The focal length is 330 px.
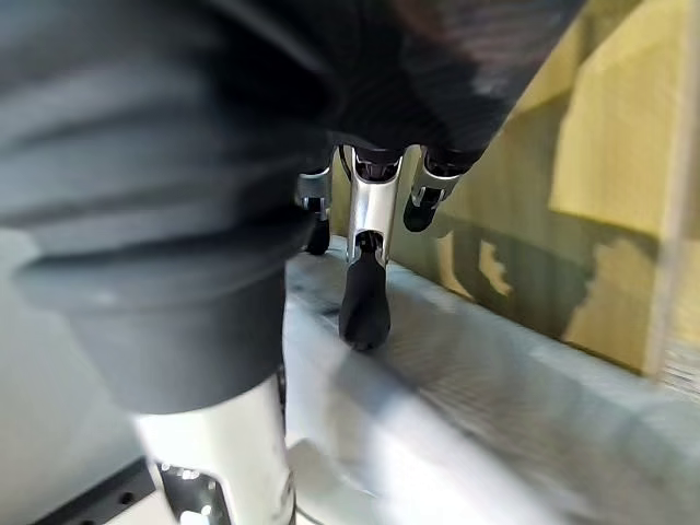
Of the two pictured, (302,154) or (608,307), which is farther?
(608,307)

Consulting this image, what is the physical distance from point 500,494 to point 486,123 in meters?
0.101

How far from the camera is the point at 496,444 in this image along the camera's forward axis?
0.301 ft

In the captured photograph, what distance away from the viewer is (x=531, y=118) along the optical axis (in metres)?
0.137

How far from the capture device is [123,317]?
0.044 metres

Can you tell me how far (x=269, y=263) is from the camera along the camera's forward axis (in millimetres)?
50

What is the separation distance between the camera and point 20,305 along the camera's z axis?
201mm

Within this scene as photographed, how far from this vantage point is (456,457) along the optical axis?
8.6 cm

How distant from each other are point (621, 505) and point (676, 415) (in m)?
0.048

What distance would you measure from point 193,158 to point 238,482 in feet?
0.178

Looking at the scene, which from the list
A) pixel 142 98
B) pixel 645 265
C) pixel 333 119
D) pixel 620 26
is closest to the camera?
pixel 142 98

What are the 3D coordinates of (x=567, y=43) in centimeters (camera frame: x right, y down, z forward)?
(8.2, -8.5, 11.9)

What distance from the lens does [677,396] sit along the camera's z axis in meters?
0.126

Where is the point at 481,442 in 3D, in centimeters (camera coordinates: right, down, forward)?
(3.9, 4.6, 9.0)

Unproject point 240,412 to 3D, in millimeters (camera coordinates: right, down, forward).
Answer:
(-17, 23, 55)

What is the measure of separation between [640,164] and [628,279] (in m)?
0.046

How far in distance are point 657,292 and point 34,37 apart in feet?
0.613

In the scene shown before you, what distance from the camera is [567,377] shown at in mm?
135

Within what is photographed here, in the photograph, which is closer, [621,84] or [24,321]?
[621,84]

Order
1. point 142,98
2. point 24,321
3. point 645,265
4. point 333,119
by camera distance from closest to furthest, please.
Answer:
point 142,98 < point 333,119 < point 645,265 < point 24,321

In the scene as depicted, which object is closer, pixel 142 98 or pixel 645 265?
pixel 142 98

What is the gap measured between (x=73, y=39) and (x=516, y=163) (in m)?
0.159

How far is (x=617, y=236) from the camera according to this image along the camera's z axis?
5.21 inches
